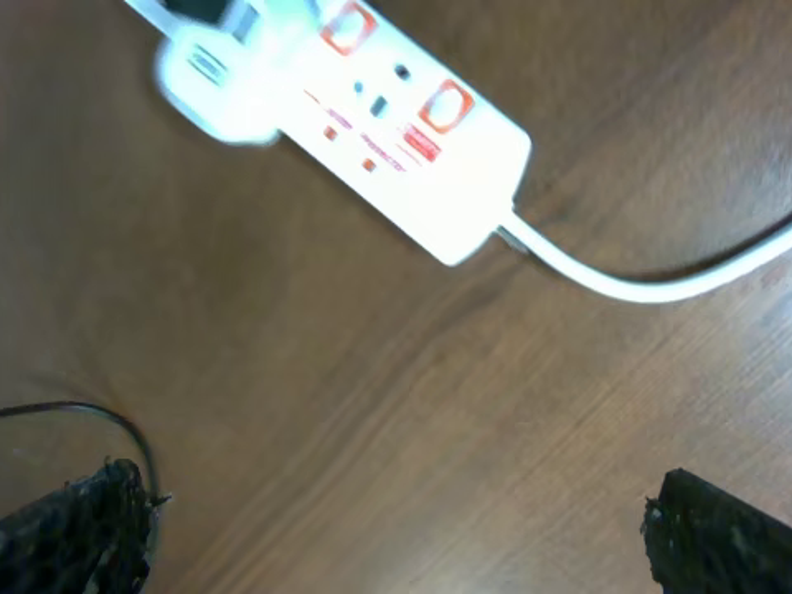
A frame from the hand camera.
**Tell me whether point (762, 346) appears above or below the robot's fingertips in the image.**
Above.

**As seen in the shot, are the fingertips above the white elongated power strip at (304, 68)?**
No.

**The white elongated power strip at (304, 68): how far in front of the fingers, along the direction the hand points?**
Around 17.8 cm.

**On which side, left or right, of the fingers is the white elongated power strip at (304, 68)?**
Left.

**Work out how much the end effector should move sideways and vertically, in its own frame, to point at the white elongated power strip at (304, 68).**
Left: 4.4 cm / up: 6.5 cm.

